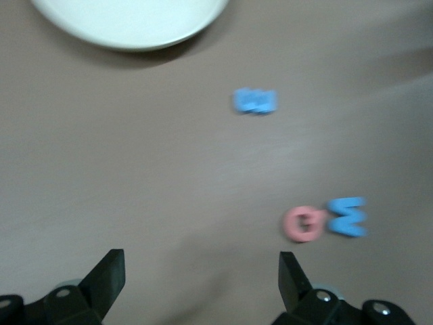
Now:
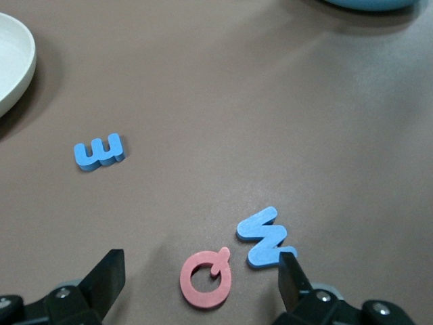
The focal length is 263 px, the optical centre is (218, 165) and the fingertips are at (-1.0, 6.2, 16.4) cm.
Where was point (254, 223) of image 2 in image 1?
[343, 203]
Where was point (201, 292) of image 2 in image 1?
[295, 231]
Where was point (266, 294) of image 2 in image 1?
[333, 249]
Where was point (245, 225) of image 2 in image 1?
[336, 203]
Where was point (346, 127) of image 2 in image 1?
out of view
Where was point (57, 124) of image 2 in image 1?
[221, 62]
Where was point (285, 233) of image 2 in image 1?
[365, 217]
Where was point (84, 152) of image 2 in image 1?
[242, 98]
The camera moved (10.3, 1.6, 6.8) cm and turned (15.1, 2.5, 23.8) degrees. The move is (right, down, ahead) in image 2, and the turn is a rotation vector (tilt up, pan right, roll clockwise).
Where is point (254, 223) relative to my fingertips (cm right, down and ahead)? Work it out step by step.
Match in image 1: (343, 203)
Lens distortion: small
With the camera's turn undone = (343, 203) rotated by (-15.1, -2.5, -23.8) degrees = (354, 220)
Parallax in x = 354 - 254 = 100 px
Pixels from centre = 354 - 218 = 136 px
Depth = (focal length * move right - pixels from centre * move ahead) / parallax = (263 * 10.3 - 136 * 6.8) / 100 = (2708.9 - 924.8) / 100 = 1784.1 / 100 = 17.8 cm
Right of the camera = (x - centre x) * depth / focal length = (254 - 218) * 17.8 / 263 = 2.4 cm
Down from the camera = (y - centre y) * depth / focal length = (223 - 165) * 17.8 / 263 = 3.9 cm
From the fingertips = (right, down, depth) - fingertips = (2.4, 3.9, 17.8) - (-1.0, 6.2, 16.4) = (3.4, -2.3, 1.4) cm
Is that point where the fingertips would close? no
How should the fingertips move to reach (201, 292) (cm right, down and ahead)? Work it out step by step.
Match in image 1: (295, 231)
Lens distortion: small
With the camera's turn undone = (295, 231) rotated by (-15.1, -2.5, -23.8) degrees = (326, 269)
Parallax in x = 326 - 201 = 125 px
Pixels from centre = 326 - 218 = 108 px
Depth = (focal length * move right - pixels from centre * move ahead) / parallax = (263 * 10.3 - 108 * 6.8) / 125 = (2708.9 - 734.4) / 125 = 1974.5 / 125 = 15.8 cm
Right of the camera = (x - centre x) * depth / focal length = (201 - 218) * 15.8 / 263 = -1.0 cm
Down from the camera = (y - centre y) * depth / focal length = (292 - 165) * 15.8 / 263 = 7.6 cm
From the fingertips = (right, down, depth) - fingertips = (-1.0, 7.6, 15.8) - (-1.0, 6.2, 16.4) = (0.0, 1.4, -0.6) cm
Is that point where the fingertips would close? maybe
